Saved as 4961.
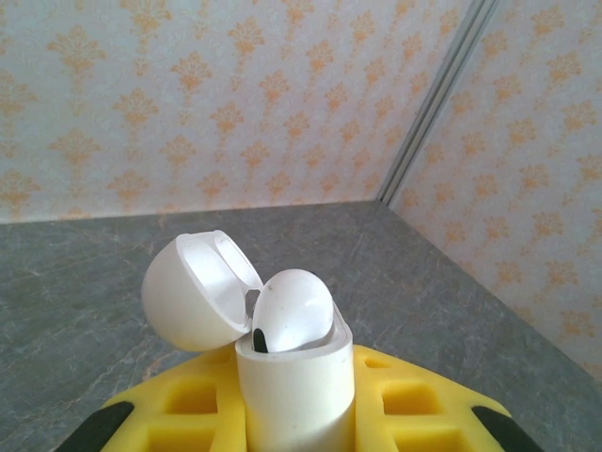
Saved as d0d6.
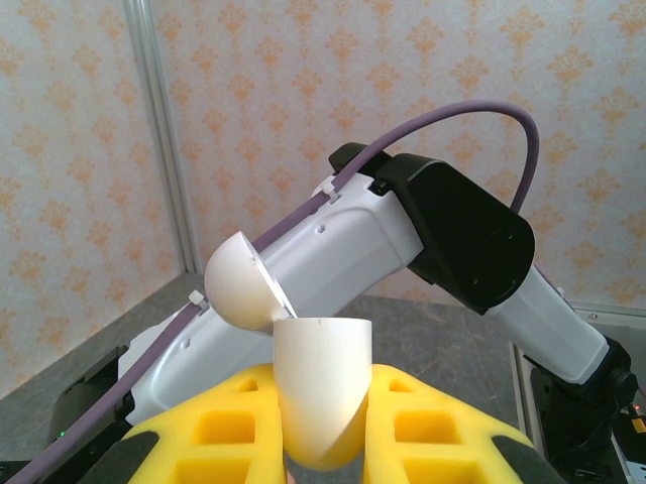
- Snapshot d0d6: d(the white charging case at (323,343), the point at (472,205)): 16.8 centimeters
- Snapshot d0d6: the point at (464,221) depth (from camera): 21.6 centimeters
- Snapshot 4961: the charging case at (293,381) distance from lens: 5.7 centimeters
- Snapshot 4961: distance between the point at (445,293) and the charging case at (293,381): 68.6 centimeters
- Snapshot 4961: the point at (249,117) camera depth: 62.1 centimeters
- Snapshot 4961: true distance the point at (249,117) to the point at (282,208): 19.6 centimeters
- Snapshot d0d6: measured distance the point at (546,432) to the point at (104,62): 91.2 centimeters
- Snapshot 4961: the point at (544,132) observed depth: 68.9 centimeters
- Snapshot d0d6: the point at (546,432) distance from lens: 46.1 centimeters
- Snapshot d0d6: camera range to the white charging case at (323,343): 7.4 centimeters
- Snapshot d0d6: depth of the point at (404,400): 7.2 centimeters
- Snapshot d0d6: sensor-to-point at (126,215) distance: 81.2 centimeters
